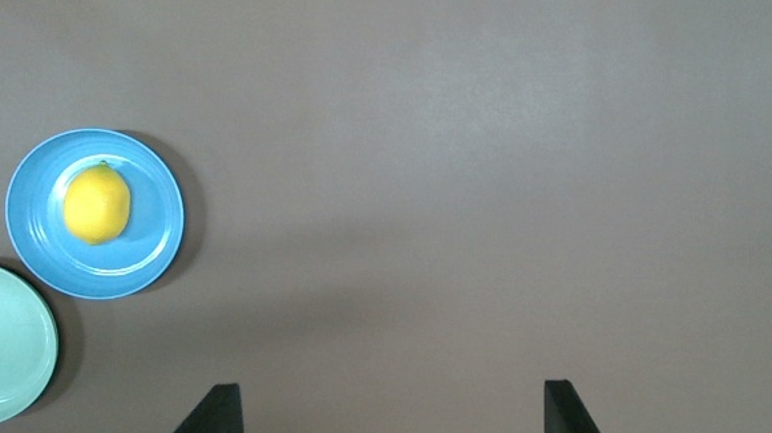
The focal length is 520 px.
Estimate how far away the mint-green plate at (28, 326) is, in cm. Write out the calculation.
Physical size ≈ 14.5 cm
Edge pixels: (29, 284), (29, 405)
Apparent size = 405 - 284 = 121 px
Depth = focal length · physical size / apparent size = 520 · 14.5 / 121 = 62.3 cm
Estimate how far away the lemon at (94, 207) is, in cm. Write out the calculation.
Physical size ≈ 7.7 cm
Edge pixels: (70, 232), (123, 179)
Apparent size = √((123 - 70)² + (232 - 179)²) = 75 px
Depth = focal length · physical size / apparent size = 520 · 7.7 / 75 = 53.4 cm
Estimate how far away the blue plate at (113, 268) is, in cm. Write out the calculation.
Physical size ≈ 19.7 cm
Edge pixels: (94, 129), (94, 298)
Apparent size = 298 - 129 = 169 px
Depth = focal length · physical size / apparent size = 520 · 19.7 / 169 = 60.6 cm
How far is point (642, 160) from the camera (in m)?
0.63
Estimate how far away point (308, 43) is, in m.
0.60
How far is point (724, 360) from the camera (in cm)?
66.1
